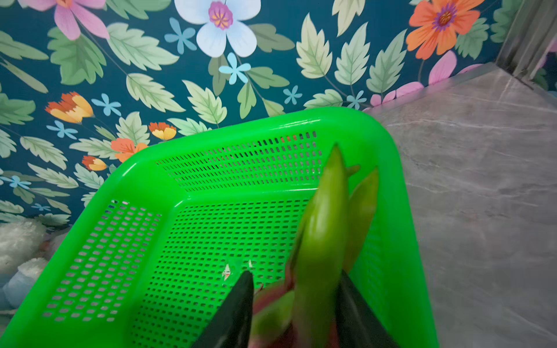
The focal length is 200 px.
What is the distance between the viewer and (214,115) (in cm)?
28.7

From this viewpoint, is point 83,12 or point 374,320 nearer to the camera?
point 374,320

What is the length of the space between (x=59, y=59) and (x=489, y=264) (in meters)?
0.469

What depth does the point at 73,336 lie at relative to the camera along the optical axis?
218 mm

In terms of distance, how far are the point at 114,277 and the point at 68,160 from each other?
0.210 m

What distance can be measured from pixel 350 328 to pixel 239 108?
269 millimetres

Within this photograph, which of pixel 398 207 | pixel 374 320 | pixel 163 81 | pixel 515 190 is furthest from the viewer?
pixel 163 81

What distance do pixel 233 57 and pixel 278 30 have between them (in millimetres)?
60

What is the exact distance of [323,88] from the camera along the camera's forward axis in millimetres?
273

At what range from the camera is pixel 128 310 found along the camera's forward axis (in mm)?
259

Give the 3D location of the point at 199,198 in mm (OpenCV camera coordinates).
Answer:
(-142, 44, 323)

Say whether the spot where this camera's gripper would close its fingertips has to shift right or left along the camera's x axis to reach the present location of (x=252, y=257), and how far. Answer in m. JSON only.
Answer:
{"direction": "left", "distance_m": 0.041}

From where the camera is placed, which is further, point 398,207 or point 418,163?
point 418,163

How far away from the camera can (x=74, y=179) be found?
354mm

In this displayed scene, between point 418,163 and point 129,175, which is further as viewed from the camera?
point 129,175

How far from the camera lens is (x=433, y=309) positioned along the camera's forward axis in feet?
0.531

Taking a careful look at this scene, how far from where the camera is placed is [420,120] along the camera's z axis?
0.266 metres

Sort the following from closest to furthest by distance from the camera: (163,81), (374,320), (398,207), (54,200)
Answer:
1. (374,320)
2. (398,207)
3. (163,81)
4. (54,200)

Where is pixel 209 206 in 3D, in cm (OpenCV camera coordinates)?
(-12.0, 5.4, 30.8)

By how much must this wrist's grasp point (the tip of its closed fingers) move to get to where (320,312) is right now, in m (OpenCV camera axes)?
(0.013, 0.000, -0.020)

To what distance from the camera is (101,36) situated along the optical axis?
206mm

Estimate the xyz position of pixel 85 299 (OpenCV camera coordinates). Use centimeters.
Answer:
(-23.8, 14.4, 23.2)

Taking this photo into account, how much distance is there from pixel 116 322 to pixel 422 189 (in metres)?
0.400

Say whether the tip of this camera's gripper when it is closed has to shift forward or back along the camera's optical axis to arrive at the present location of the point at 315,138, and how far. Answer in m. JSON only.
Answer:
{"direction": "forward", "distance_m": 0.112}

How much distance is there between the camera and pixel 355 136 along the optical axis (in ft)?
0.575

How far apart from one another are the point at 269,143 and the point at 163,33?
15.9cm

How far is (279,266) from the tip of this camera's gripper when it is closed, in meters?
0.137
